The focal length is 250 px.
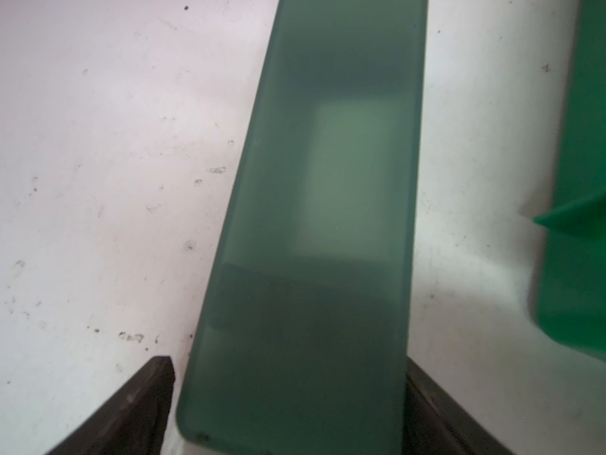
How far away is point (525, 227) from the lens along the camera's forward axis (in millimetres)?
111

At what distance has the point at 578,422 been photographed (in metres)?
0.095

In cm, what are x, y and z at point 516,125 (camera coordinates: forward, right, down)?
(12.4, 9.8, -4.4)

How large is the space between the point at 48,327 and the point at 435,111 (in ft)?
0.672

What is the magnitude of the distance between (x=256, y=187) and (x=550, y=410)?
136mm

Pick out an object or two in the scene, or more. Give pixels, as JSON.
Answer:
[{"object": "case", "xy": [319, 236]}]

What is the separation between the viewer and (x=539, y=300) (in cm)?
10.2

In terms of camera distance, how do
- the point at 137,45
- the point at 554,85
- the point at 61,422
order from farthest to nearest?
the point at 137,45, the point at 554,85, the point at 61,422

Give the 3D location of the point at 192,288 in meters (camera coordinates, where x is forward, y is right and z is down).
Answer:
(0.111, -0.049, 0.026)

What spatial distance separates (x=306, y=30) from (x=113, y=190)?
0.418 ft

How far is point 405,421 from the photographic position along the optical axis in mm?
90

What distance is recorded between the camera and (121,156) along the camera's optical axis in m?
0.130

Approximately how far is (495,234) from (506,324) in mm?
33

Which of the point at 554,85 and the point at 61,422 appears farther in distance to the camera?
the point at 554,85

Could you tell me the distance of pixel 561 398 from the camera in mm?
97

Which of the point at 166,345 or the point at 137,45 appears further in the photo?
the point at 137,45

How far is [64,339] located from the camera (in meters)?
0.106

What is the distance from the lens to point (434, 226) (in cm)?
11.4
